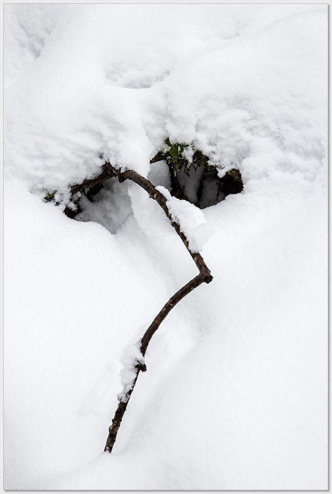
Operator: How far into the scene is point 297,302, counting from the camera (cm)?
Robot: about 127.9 cm
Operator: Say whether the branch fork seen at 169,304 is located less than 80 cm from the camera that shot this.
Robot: no
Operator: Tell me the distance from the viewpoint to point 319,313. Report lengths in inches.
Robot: about 49.7 in
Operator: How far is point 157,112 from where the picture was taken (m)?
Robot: about 1.561 m
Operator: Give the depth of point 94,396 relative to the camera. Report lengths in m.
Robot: about 1.286 m
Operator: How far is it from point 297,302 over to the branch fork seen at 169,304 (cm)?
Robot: about 27.5 cm
